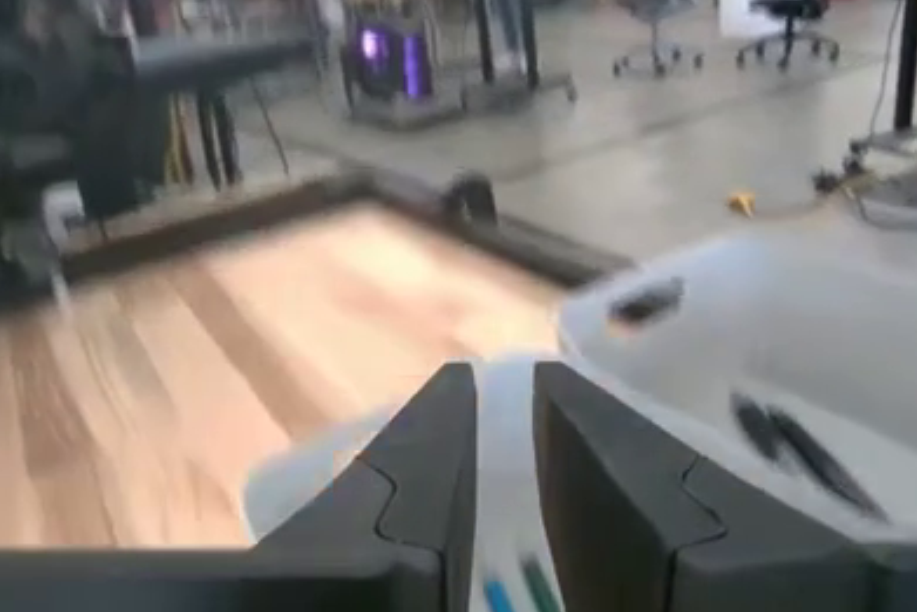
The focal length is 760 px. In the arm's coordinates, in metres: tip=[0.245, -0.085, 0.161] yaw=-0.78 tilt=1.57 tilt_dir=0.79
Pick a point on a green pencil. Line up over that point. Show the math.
Green pencil: pixel (533, 573)
Where the gripper would land: below the picture
Offset right in the picture ~ 0.016 m
Offset up in the picture ~ 0.148 m
Picture right, in the arm's axes = (cos(yaw), sin(yaw)) = (cos(-0.78), sin(-0.78)) = (0.711, -0.703)
Picture up, in the arm's axes = (-sin(yaw), cos(yaw)) = (0.703, 0.711)
Move = offset right * picture right + offset up * picture up = 0.016 * (0.711, -0.703) + 0.148 * (0.703, 0.711) = (0.115, 0.094) m
Goal = tip + move = (0.245, -0.085) + (0.115, 0.094) = (0.360, 0.009) m
Distance to move = sqrt(0.115**2 + 0.094**2) = 0.149 m
Lined up to begin with (within 0.02 m)? 0.149 >= 0.02, so no
